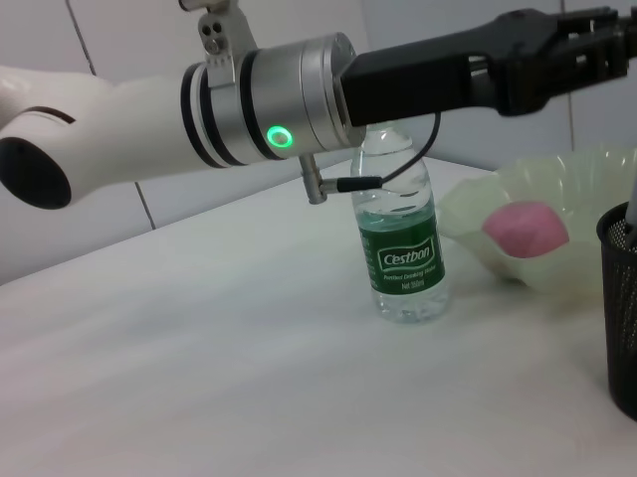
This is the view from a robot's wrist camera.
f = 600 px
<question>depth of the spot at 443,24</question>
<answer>73.8 cm</answer>
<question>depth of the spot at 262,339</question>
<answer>50.1 cm</answer>
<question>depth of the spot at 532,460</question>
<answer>32.3 cm</answer>
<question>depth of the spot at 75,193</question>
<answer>39.2 cm</answer>
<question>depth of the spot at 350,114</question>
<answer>33.7 cm</answer>
